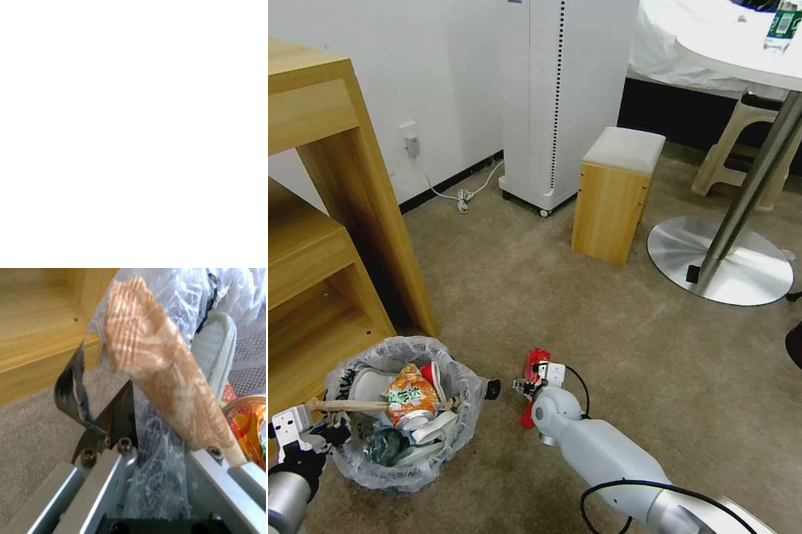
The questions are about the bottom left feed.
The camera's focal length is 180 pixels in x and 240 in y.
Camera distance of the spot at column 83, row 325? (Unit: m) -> 0.48 m
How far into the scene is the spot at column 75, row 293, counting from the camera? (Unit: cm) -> 52 cm
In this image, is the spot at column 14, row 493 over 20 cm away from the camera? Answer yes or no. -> yes
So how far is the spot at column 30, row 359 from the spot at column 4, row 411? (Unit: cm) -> 11 cm
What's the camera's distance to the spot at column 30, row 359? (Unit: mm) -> 370 mm
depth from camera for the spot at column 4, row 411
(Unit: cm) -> 39 cm
